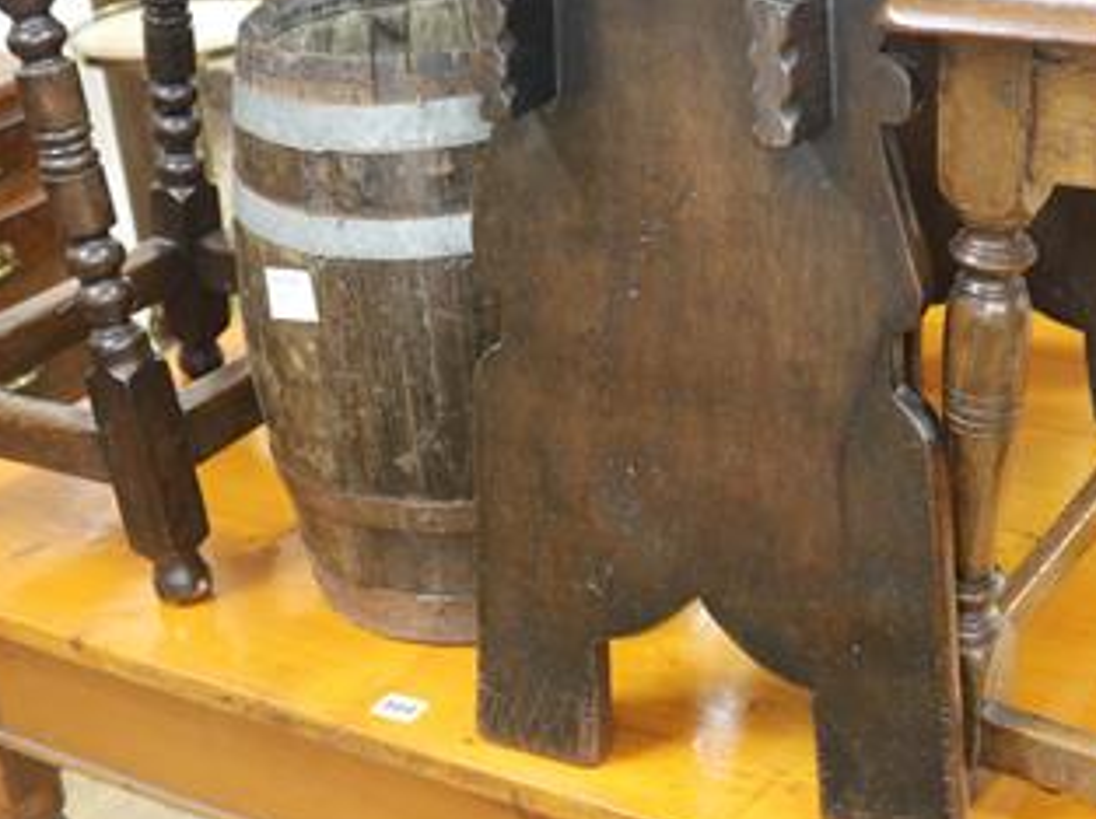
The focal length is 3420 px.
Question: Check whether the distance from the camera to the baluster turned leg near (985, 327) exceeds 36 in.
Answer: Yes

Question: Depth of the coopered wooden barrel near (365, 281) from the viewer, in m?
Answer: Roughly 2.146 m.

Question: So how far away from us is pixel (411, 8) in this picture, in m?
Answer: That's 2.357 m.

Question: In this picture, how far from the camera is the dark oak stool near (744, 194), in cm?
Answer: It's 193.8 cm away.

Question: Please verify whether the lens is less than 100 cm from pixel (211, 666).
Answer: No

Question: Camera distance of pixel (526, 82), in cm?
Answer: Approximately 196.7 cm.

